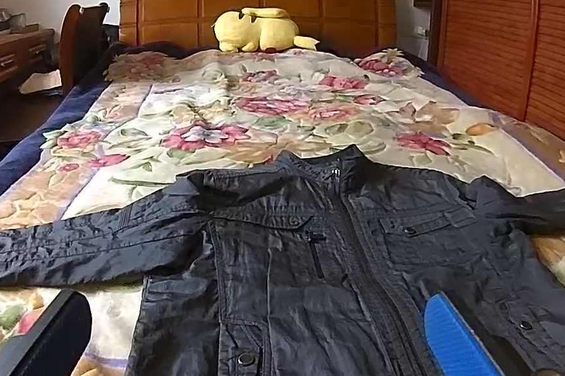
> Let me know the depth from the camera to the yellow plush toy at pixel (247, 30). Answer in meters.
The yellow plush toy at pixel (247, 30) sits about 1.683 m away.
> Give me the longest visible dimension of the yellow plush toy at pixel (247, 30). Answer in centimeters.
It comes to about 37.6 cm.
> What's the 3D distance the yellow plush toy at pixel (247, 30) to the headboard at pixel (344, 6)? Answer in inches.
I get 23.2 in.
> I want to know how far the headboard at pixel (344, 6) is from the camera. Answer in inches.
About 74.7 in.
